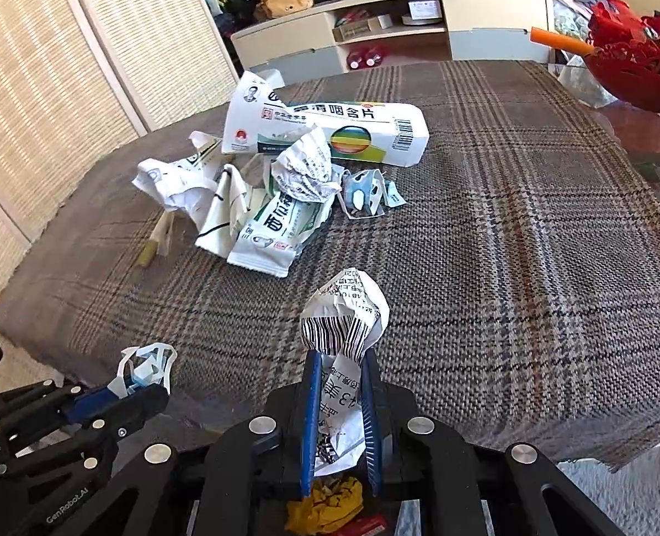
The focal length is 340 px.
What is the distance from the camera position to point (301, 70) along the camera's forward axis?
1.440 meters

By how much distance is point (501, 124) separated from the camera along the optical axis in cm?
29.2

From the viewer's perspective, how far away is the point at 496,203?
22.4cm

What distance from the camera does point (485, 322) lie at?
16.7 cm

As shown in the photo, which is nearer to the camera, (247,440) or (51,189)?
(247,440)

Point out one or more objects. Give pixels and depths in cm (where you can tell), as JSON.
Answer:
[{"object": "red basket", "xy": [646, 59]}, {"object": "green-and-white packet", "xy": [277, 230], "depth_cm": 23.1}, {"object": "long white medicine box", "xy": [331, 134], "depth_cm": 24.8}, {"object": "crumpled printed paper wad", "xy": [346, 315], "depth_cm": 11.8}, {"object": "low cabinet", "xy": [392, 31], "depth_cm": 125.9}]

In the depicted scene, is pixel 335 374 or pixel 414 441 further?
pixel 335 374

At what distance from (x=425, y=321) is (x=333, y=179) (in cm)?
12.4

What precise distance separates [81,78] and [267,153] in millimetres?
818

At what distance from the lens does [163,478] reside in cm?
5.6

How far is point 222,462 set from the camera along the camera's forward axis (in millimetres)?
62

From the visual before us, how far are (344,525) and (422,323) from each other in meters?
0.398

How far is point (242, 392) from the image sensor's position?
184mm

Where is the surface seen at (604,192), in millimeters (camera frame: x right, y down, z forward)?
(215, -62, 198)

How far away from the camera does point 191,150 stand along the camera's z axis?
471mm

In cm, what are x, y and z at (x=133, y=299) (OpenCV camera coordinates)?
(-17.8, 2.7, 27.0)

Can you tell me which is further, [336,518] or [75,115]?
[75,115]

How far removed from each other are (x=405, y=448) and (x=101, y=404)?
165 millimetres
